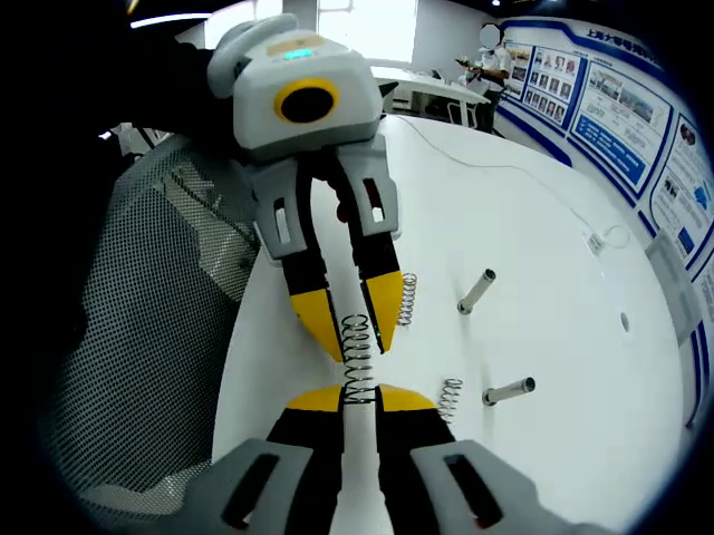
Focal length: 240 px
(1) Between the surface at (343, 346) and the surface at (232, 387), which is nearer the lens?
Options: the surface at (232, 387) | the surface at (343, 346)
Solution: the surface at (343, 346)
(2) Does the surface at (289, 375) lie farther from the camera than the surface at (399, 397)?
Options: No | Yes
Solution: Yes
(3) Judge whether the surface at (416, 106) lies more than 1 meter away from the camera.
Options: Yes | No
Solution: Yes
